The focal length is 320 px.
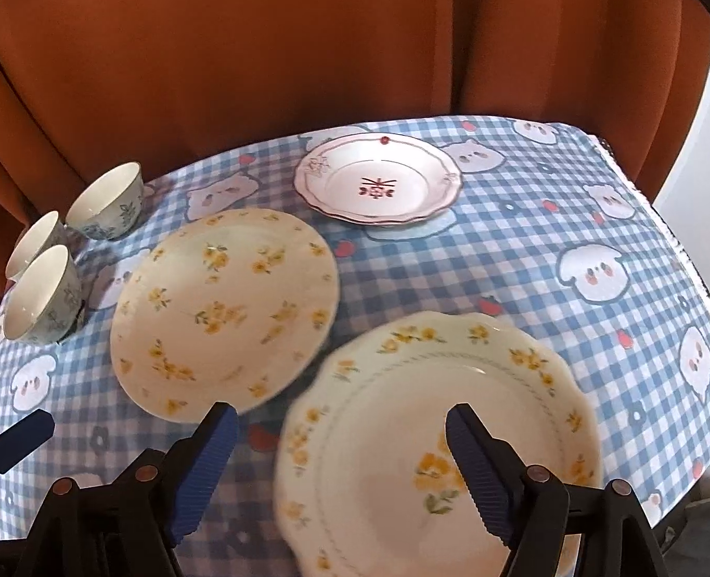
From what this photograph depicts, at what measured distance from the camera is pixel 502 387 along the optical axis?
0.664 ft

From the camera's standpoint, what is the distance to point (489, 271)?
0.28 metres

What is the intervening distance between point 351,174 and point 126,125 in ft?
1.13

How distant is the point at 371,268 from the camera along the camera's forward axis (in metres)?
0.29

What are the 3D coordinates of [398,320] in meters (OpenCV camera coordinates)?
(0.029, 0.021, 0.211)

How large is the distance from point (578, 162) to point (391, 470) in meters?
0.54

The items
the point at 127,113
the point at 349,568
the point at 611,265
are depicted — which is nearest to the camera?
the point at 349,568

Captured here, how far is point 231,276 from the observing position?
0.28 metres

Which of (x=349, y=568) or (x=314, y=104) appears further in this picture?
(x=314, y=104)

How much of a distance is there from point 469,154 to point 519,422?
35.8 centimetres

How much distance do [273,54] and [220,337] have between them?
0.36m

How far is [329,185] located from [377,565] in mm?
355

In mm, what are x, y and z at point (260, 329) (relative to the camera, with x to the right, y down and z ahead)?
(-75, 32, 245)

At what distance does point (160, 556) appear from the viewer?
0.04 metres

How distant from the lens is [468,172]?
1.233ft

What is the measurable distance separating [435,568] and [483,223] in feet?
1.03

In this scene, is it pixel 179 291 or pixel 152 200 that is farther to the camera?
pixel 152 200

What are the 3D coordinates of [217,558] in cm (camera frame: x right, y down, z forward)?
(-9.5, 18.4, 14.7)

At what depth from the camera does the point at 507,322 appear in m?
0.24

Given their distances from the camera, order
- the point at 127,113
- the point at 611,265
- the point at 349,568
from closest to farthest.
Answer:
1. the point at 349,568
2. the point at 611,265
3. the point at 127,113

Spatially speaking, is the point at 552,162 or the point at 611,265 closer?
the point at 611,265

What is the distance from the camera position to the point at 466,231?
312 mm

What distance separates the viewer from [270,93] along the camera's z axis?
0.38m
